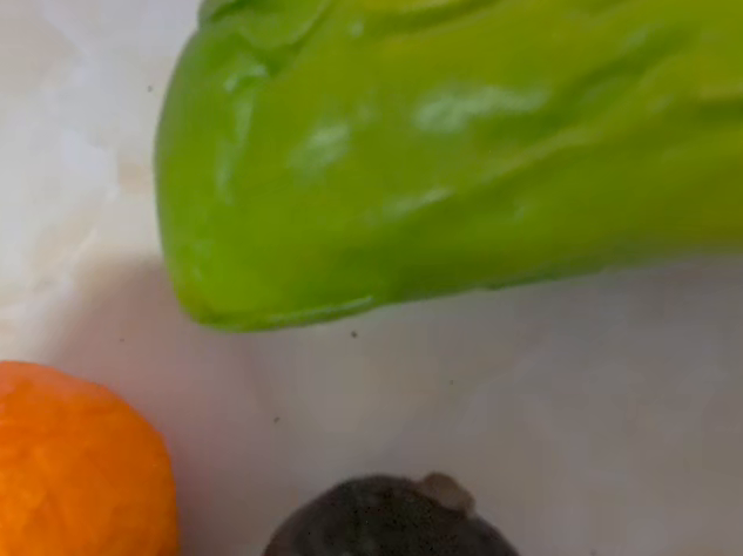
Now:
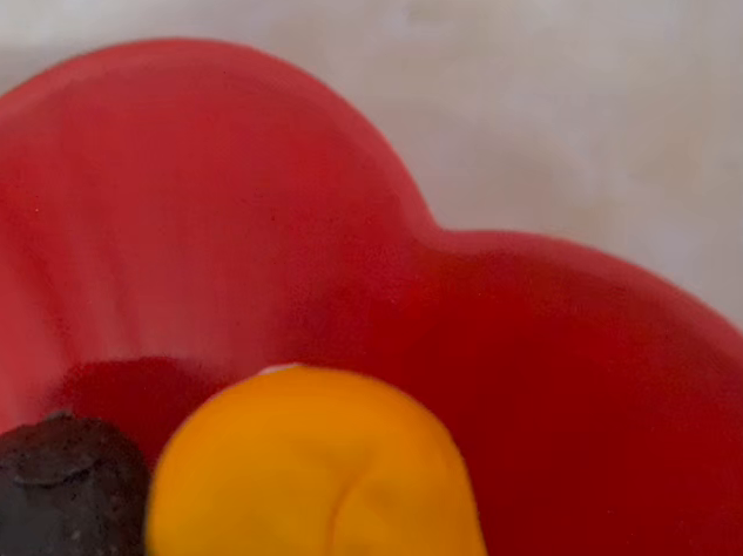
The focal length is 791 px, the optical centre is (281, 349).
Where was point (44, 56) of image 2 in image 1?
out of view
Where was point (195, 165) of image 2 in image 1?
out of view
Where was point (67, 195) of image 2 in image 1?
out of view
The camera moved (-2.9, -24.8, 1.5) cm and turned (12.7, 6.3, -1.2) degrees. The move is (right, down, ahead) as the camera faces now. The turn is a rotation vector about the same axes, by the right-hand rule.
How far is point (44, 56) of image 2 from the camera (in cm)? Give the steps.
Match in image 1: out of view, so can't triangulate
Depth by eye: about 19.9 cm
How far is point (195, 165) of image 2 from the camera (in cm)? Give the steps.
Match in image 1: out of view, so can't triangulate
Depth by eye: about 13.2 cm
